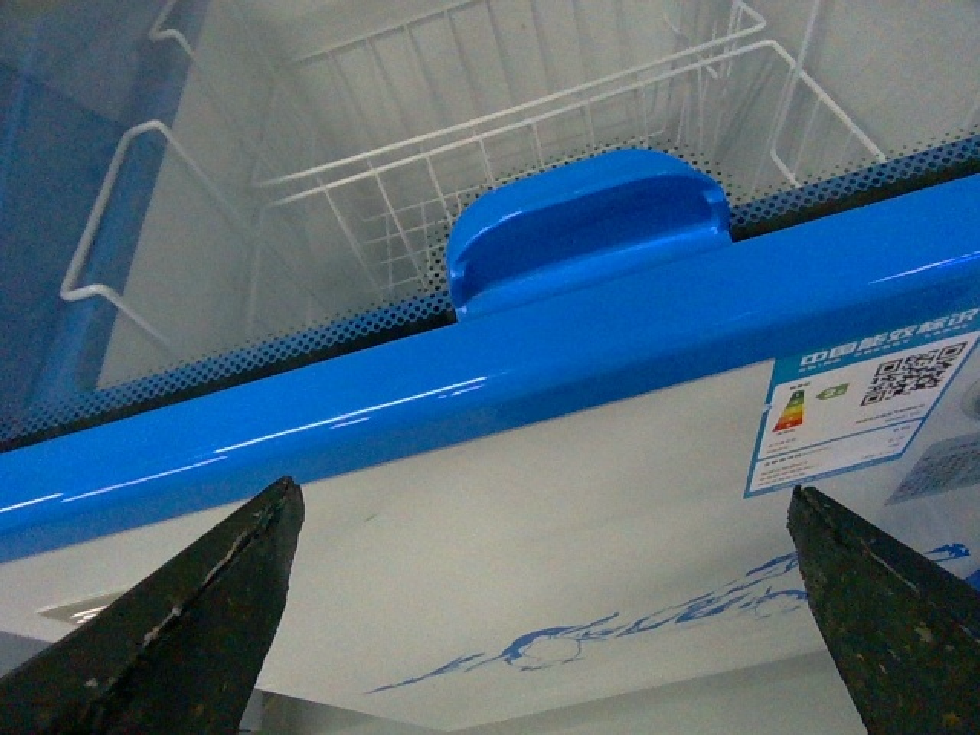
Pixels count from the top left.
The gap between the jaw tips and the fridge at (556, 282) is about 85 millimetres.
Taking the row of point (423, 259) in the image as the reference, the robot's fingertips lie below it.
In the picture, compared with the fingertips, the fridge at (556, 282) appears higher.
